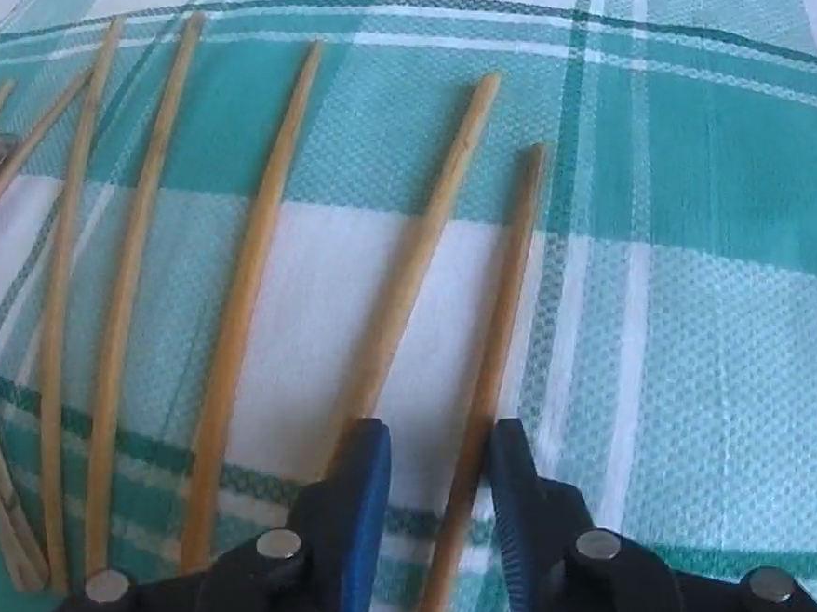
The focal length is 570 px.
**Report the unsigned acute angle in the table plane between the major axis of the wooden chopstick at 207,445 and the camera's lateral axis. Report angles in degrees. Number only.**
80

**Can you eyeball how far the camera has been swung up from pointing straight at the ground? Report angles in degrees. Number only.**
26

